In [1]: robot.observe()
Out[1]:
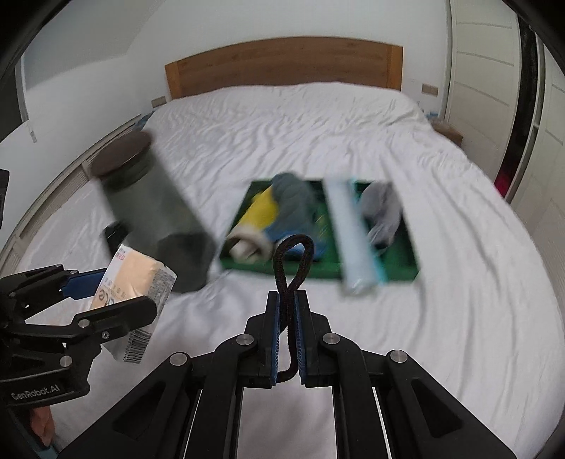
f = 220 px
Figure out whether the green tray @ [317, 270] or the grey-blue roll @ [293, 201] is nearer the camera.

The green tray, by the look of it.

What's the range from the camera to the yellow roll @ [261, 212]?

Looks like 13.5in.

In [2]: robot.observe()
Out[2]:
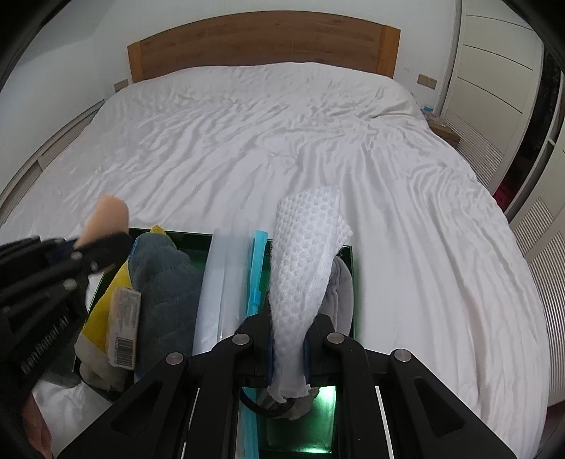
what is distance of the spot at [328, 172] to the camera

Roughly 11.5in from the viewpoint.

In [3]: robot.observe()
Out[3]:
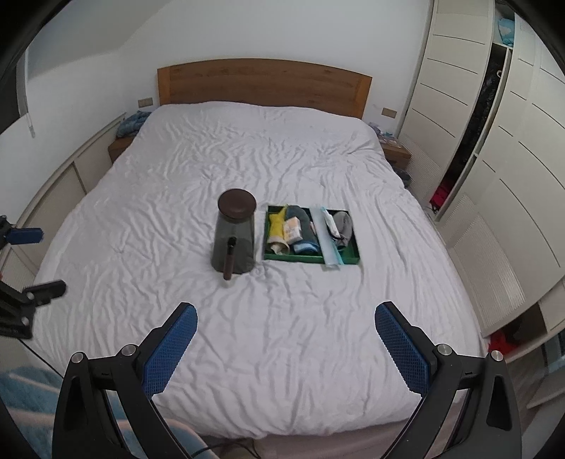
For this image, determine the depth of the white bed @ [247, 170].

Roughly 37.1in from the viewpoint.

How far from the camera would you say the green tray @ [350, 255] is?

Its depth is about 26.0in.

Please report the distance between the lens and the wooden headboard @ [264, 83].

About 55.3in from the camera.

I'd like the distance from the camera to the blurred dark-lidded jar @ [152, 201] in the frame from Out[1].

Around 8.0in.

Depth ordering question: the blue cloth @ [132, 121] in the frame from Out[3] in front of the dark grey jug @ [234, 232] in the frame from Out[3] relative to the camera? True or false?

False.

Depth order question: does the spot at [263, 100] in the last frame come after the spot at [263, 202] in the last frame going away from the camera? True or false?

True.

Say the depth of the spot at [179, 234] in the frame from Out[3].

That's 25.5in.

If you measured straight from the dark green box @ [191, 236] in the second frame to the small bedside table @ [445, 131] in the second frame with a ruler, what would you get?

Looks like 52.3in.

